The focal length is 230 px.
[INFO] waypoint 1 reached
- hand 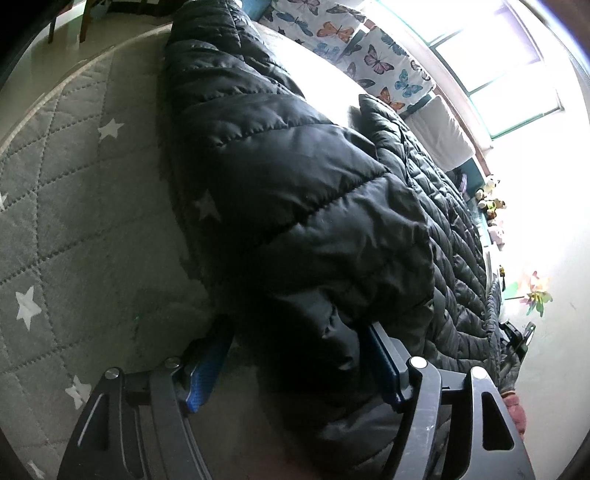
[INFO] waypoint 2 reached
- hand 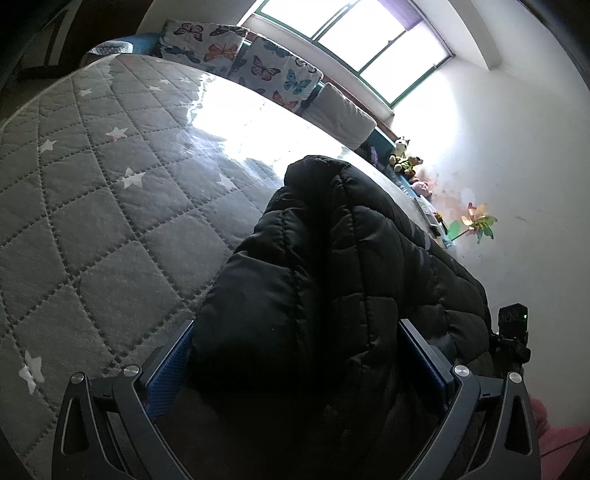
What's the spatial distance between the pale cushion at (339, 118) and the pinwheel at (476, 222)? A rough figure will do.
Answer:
roughly 138 cm
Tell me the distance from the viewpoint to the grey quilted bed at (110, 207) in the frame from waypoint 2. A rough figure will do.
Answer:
roughly 11 cm
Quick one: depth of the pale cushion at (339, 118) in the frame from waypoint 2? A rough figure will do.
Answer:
roughly 166 cm
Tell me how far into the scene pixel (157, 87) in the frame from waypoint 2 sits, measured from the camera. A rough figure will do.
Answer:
roughly 20 cm
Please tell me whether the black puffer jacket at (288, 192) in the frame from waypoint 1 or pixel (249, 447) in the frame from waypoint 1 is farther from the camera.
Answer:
pixel (249, 447) in the frame from waypoint 1
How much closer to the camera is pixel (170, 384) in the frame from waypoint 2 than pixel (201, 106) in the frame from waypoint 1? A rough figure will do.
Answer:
3 cm
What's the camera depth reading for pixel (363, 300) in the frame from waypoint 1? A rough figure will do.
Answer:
roughly 11 cm
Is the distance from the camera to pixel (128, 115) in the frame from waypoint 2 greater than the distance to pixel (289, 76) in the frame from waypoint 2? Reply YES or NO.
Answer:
NO
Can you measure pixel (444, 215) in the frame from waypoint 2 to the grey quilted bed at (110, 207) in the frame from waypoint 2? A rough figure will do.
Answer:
roughly 229 cm
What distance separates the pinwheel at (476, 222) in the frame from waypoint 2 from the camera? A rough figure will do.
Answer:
roughly 127 cm
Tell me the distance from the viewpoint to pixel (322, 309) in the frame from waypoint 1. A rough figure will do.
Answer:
roughly 10 cm
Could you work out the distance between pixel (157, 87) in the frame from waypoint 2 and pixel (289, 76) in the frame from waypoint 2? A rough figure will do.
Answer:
roughly 158 cm
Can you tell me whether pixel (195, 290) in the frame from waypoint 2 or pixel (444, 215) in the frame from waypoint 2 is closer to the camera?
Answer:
pixel (195, 290) in the frame from waypoint 2
